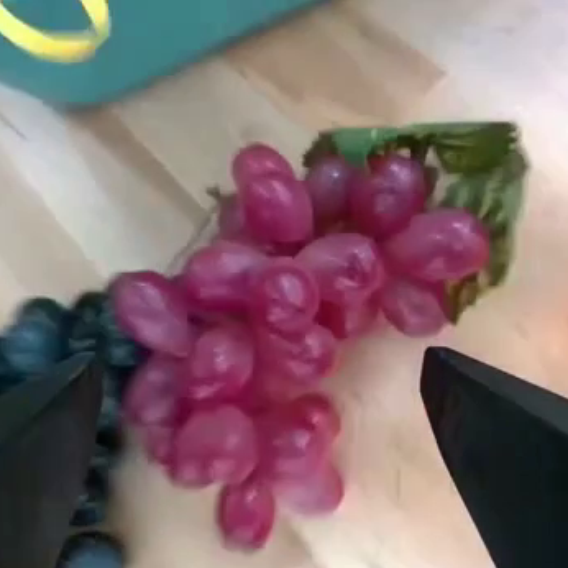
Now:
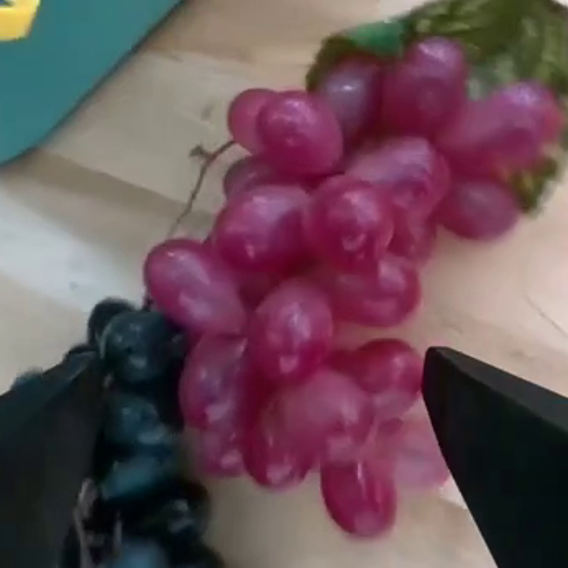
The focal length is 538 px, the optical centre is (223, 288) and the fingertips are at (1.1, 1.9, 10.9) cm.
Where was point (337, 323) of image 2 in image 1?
[257, 370]
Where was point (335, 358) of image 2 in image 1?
[244, 397]
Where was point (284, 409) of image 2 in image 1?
[191, 427]
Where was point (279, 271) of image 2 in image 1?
[225, 314]
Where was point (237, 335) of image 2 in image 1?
[179, 357]
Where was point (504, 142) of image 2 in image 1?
[434, 259]
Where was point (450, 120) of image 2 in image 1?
[400, 227]
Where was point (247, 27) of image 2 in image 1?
[311, 70]
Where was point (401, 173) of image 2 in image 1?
[347, 260]
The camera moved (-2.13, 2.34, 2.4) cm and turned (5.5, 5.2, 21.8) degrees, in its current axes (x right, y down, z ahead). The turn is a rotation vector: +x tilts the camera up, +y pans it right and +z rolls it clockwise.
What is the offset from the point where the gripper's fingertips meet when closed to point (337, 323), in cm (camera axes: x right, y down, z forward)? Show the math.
Match in image 1: (257, 370)
Lens distortion: small
Corrected for the turn = (257, 370) rotated by (-5.5, -5.2, -21.8) degrees = (248, 412)
Shift in x = 248 − 337 = -89 px
Pixels from centre = 248 − 223 = 25 px
Depth = (focal length × move right − pixels from centre × move ahead) / shift = (538 × (-2.13) − 25 × 2.4) / (-89) = (-1145.94 − 60) / (-89) = -1205.94 / (-89) = 13.5 cm
Right of the camera = (x − centre x) × depth / focal length = (337 − 223) × 13.5 / 538 = 2.9 cm
Down from the camera = (y − centre y) × depth / focal length = (323 − 288) × 13.5 / 538 = 0.9 cm
Offset = (right, down, depth) − fingertips = (2.9, 0.9, 13.5) − (1.1, 1.9, 10.9) = (1.8, -1.0, 2.6) cm
If I closed now, would that point be between the fingertips? no
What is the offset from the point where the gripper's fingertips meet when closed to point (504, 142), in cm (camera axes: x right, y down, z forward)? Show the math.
Match in image 1: (434, 259)
Lens distortion: small
Corrected for the turn = (434, 259) rotated by (-5.5, -5.2, -21.8) degrees = (364, 245)
Shift in x = 364 − 504 = -140 px
Pixels from centre = 364 − 223 = 141 px
Depth = (focal length × move right − pixels from centre × move ahead) / shift = (538 × (-2.13) − 141 × 2.4) / (-140) = (-1145.94 − 338.4) / (-140) = -1484.34 / (-140) = 10.6 cm
Right of the camera = (x − centre x) × depth / focal length = (504 − 223) × 10.6 / 538 = 5.5 cm
Down from the camera = (y − centre y) × depth / focal length = (142 − 288) × 10.6 / 538 = -2.9 cm
Offset = (right, down, depth) − fingertips = (5.5, -2.9, 10.6) − (1.1, 1.9, 10.9) = (4.4, -4.8, -0.3) cm
If I closed now, would that point be between the fingertips? no
